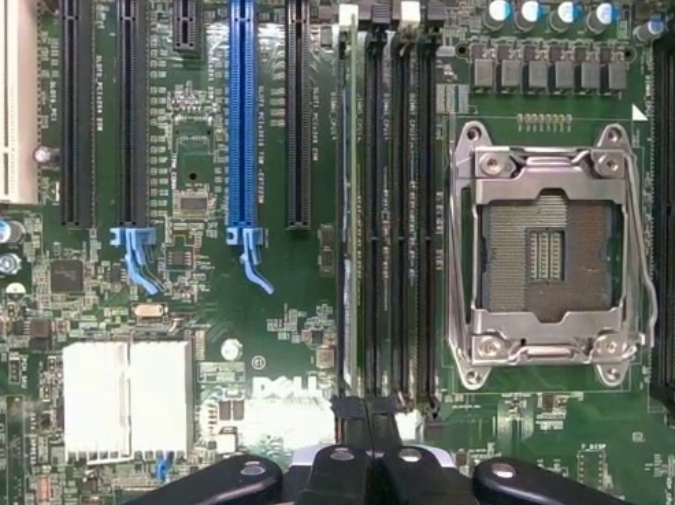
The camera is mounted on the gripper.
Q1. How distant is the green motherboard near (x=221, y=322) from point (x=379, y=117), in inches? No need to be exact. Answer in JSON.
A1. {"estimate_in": 4}

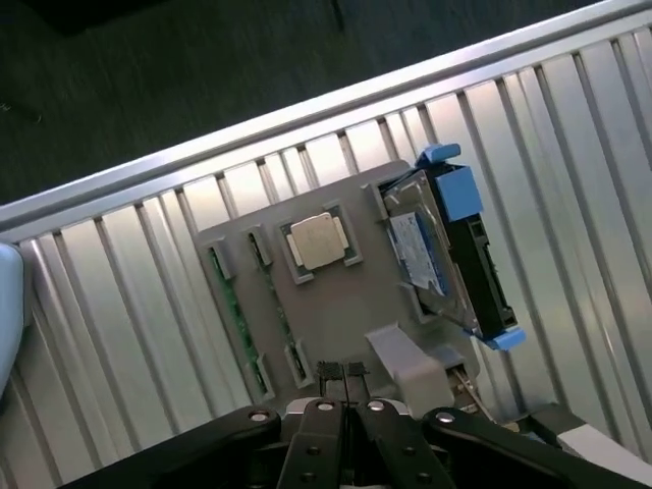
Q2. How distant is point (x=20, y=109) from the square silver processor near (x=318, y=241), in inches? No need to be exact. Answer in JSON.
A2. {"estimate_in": 49}

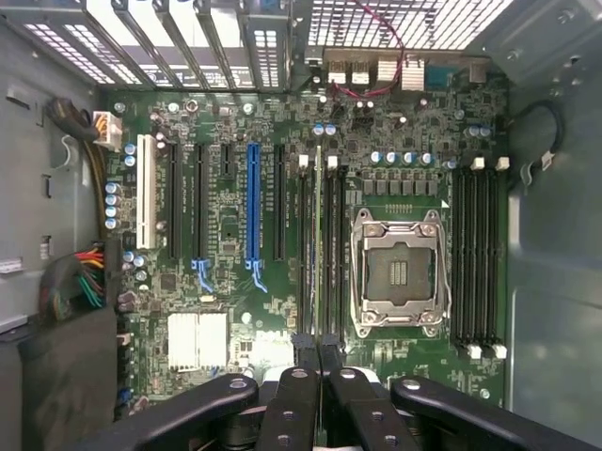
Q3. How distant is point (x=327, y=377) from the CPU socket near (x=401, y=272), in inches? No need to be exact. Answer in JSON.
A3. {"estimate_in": 8}

